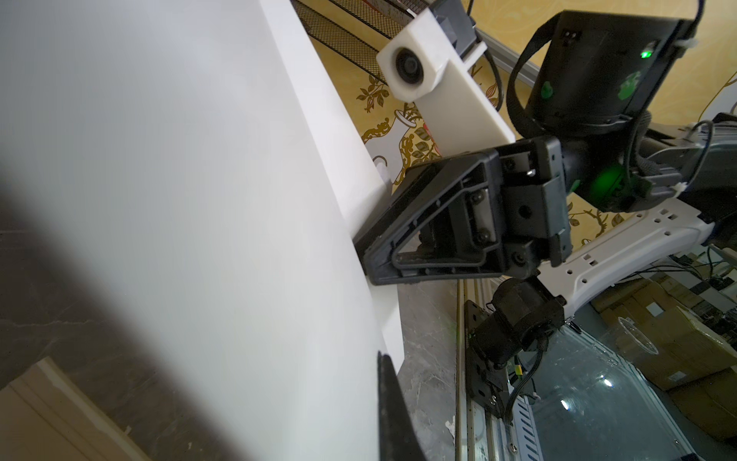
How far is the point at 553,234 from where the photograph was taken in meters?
0.123

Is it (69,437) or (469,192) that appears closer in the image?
(469,192)

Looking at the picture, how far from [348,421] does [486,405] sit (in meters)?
0.384

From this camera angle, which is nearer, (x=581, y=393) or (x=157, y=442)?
(x=157, y=442)

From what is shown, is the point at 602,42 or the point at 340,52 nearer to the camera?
the point at 602,42

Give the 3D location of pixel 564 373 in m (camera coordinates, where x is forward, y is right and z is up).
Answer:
(0.520, 0.392, -0.286)

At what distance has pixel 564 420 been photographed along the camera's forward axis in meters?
0.421

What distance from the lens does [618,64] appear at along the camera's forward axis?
136mm

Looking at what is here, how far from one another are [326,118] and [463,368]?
0.422 m

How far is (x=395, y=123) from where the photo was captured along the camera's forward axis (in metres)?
0.678

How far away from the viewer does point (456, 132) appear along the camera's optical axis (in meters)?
0.144

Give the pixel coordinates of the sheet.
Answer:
(180, 199)

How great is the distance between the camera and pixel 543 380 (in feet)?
1.536

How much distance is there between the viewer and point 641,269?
371mm

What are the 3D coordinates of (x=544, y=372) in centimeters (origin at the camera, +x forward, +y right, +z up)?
(49.2, 33.4, -26.7)

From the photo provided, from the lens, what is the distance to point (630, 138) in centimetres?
15.3

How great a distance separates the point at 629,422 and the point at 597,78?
0.693 meters

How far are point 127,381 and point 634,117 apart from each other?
0.394m
